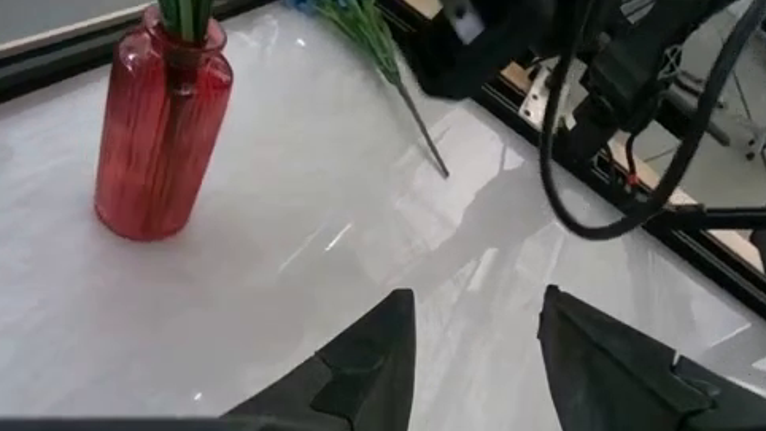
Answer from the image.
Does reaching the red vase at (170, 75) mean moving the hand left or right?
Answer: Left.
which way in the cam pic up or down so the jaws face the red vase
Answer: Up.
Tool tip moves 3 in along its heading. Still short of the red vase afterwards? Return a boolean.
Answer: True
